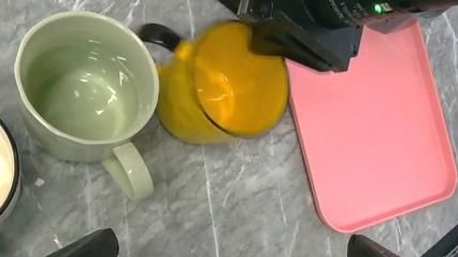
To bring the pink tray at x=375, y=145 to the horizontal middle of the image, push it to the left.
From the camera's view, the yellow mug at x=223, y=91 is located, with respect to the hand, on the left.
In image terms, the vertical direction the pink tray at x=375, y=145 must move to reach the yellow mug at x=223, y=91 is up.
